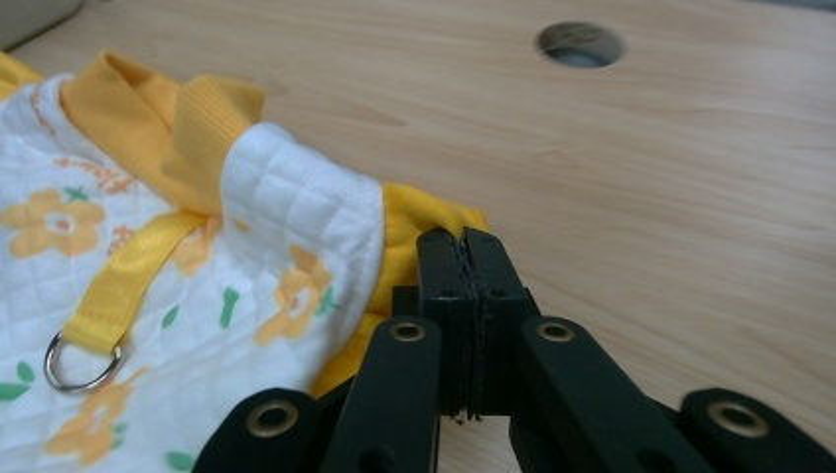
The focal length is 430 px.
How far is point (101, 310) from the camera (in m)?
0.139
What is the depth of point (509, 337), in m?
0.077
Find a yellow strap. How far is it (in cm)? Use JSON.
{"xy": [97, 328], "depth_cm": 13.4}
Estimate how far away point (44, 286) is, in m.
0.151
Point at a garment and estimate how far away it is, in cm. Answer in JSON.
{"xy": [131, 146], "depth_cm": 17.4}
